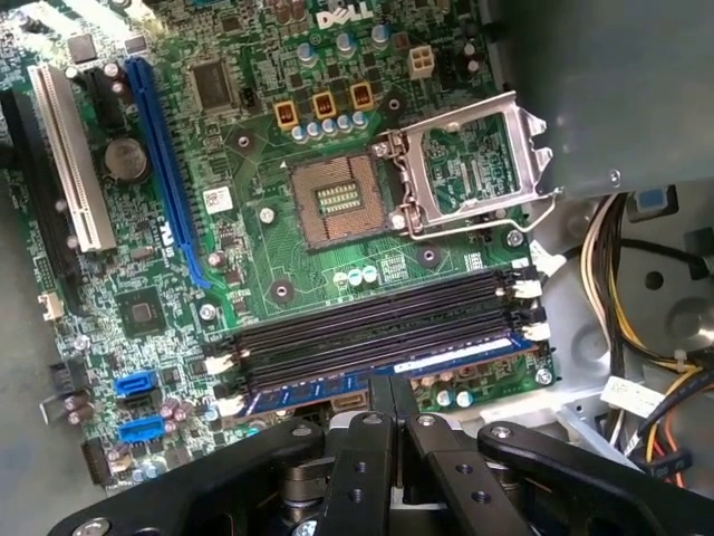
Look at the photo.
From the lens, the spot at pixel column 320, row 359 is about 0.22 meters away.
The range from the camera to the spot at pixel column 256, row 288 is 0.22 meters.
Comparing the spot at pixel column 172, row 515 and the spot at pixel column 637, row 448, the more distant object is the spot at pixel column 637, row 448.
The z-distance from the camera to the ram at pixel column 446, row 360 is 0.19 meters.
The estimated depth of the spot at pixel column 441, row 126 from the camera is 0.20 meters.
